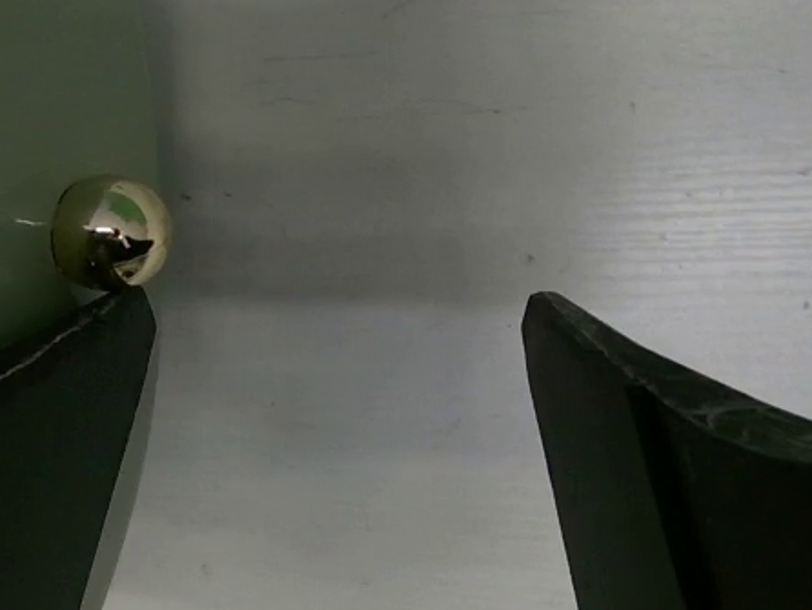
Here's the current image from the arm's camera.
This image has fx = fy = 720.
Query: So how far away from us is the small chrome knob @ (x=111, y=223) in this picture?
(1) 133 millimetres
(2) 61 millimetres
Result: (1)
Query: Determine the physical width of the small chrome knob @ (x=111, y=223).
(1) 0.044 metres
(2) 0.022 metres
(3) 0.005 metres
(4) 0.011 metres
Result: (2)
